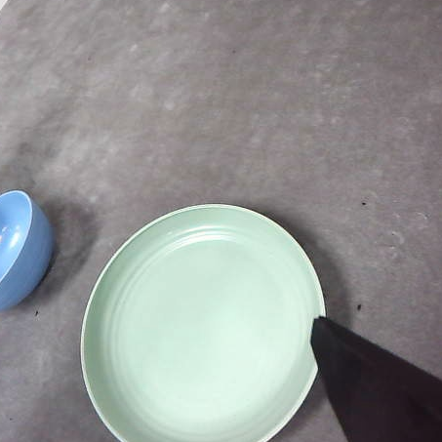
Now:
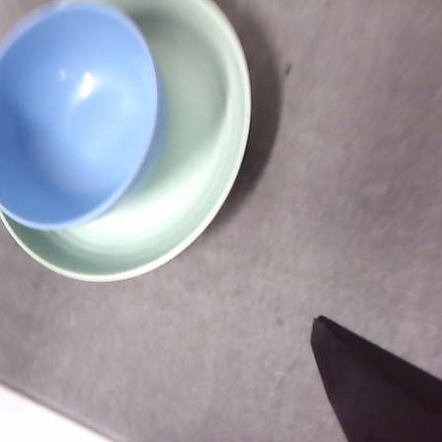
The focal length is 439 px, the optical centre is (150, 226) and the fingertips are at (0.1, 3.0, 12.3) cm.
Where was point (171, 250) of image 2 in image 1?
[257, 441]
